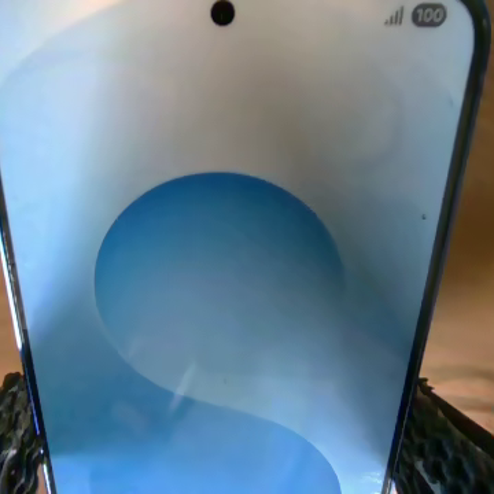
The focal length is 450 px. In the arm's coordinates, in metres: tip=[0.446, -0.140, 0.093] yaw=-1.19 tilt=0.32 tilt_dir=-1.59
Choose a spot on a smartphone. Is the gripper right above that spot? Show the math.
Smartphone: at (225, 137)
Where the gripper would land: (224, 405)
Gap right in the picture ~ 0.002 m
Gap up in the picture ~ 0.058 m
Picture right, in the arm's axes = (cos(yaw), sin(yaw)) = (cos(-1.19), sin(-1.19)) = (0.372, -0.928)
Picture up, in the arm's axes = (-sin(yaw), cos(yaw)) = (0.928, 0.372)
Move = gap right * picture right + gap up * picture up = 0.002 * (0.372, -0.928) + 0.058 * (0.928, 0.372) = (0.055, 0.020) m
Goal = tip + move = (0.446, -0.140) + (0.055, 0.020) = (0.501, -0.120) m
Distance to move = sqrt(0.055**2 + 0.020**2) = 0.059 m
Lined up (within 0.02 m)? 0.059 >= 0.02, so no
